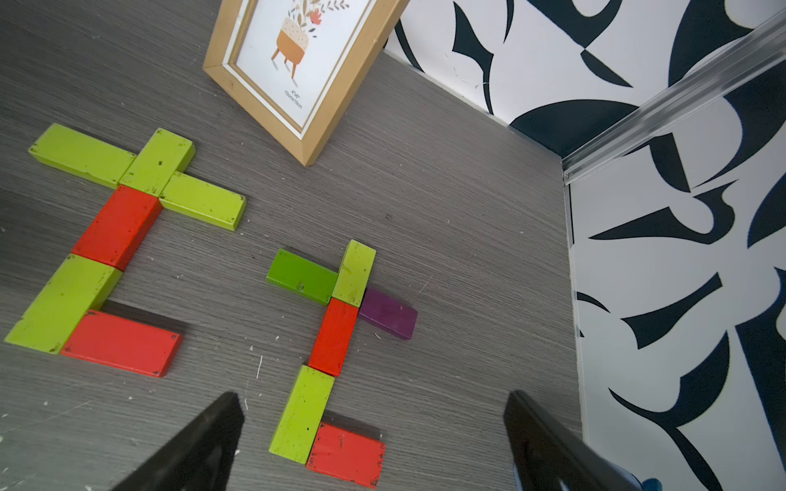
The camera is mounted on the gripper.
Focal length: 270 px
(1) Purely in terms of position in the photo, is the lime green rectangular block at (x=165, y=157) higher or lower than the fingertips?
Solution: higher
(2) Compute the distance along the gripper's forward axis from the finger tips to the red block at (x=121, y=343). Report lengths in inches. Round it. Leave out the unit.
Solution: 3
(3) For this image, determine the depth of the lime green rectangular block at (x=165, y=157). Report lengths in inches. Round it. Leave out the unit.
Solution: 9
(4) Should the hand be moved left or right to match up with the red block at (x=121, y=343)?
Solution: left
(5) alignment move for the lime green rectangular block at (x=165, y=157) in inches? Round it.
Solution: left by 7, then up by 2
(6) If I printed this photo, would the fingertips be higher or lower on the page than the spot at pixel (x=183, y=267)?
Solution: lower
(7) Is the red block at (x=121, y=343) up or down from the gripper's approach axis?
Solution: down
